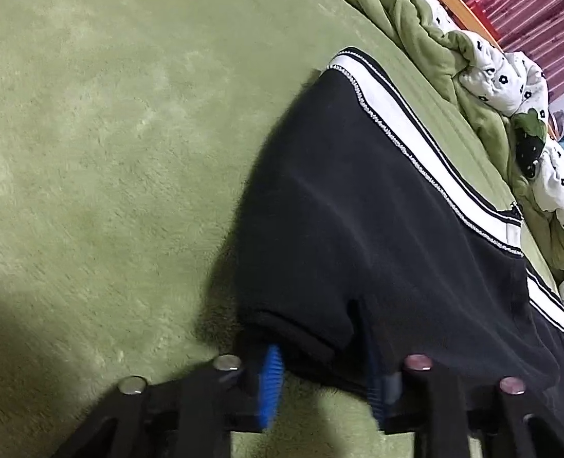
Please tell me whether the surface at <371, 90> or the surface at <382, 253> is farther from the camera.
Answer:
The surface at <371, 90>
Tell me the distance from the viewpoint to the surface at <435, 208>. Answer in centimeters. Round it. Write numbers in words.
Answer:
Twenty-two centimetres
Which is the more faraway one, the surface at <333, 220> or the surface at <87, 199>?
Answer:
The surface at <333, 220>
